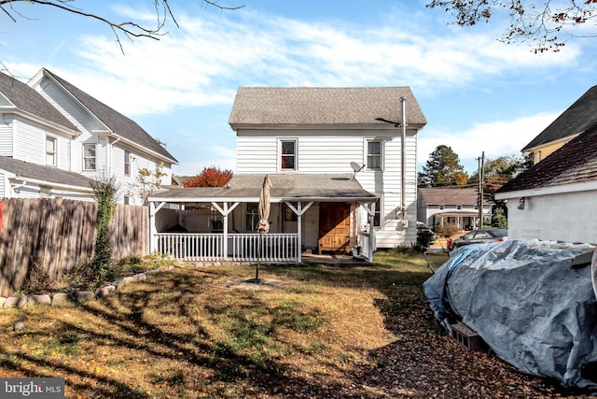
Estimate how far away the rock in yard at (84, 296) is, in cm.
682.8
